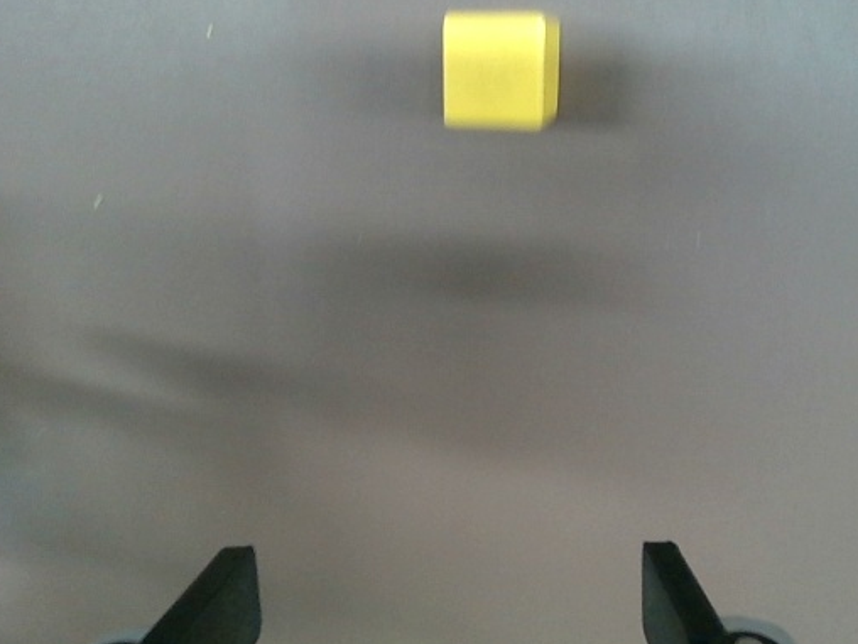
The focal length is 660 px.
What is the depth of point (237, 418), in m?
0.50
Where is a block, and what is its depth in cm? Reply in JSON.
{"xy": [497, 70], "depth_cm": 31.3}
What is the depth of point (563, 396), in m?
0.42
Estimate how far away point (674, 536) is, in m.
0.44
